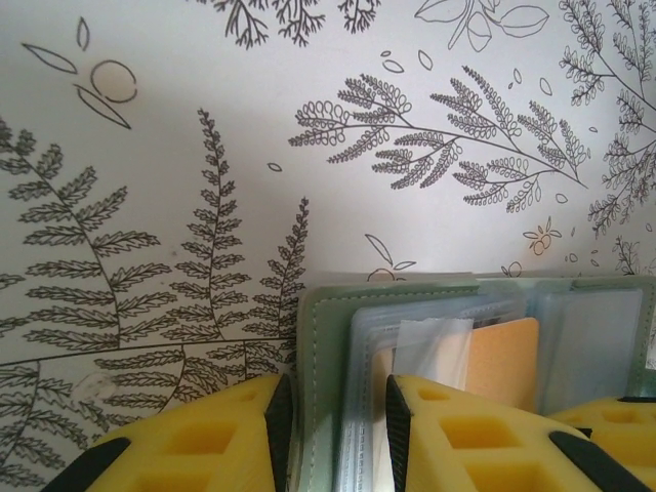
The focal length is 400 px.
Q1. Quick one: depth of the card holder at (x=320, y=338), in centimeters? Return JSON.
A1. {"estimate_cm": 9.5}

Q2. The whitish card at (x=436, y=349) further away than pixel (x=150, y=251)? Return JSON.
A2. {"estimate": true}

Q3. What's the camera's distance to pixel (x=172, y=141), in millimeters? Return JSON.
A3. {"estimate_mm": 78}

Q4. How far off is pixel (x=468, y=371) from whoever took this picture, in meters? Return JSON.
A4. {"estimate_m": 0.112}

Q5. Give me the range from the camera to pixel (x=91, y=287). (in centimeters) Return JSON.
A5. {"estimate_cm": 7.5}

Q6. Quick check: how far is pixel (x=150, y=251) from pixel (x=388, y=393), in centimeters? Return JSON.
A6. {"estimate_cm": 5.9}

